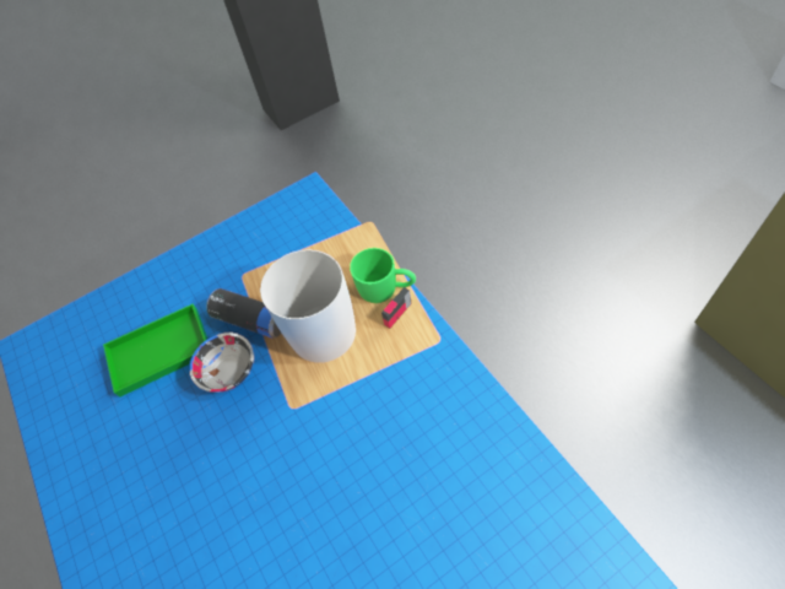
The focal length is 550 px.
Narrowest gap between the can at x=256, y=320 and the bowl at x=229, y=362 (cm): 2.3 centimetres
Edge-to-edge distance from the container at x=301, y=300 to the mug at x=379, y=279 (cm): 2.8 centimetres
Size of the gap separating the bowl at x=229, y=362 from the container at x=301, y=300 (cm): 5.5 centimetres
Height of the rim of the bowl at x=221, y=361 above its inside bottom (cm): 3.5 centimetres
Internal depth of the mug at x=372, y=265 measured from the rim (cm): 6.6 centimetres
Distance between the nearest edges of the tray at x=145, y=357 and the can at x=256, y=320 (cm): 2.0 centimetres
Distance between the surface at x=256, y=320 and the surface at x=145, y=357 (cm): 21.5 centimetres
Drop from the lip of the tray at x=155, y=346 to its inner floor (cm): 1.6 centimetres
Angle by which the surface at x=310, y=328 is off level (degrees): 89°
